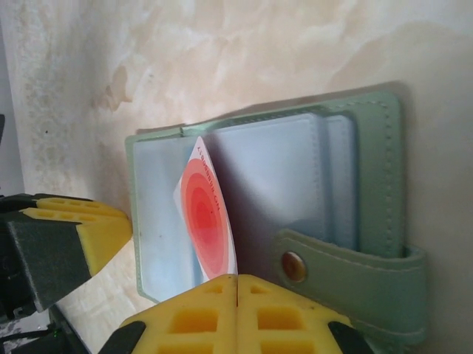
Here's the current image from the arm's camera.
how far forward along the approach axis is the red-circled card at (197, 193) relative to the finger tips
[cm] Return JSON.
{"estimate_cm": 4.3}

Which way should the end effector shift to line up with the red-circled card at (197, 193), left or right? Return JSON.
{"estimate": "left"}

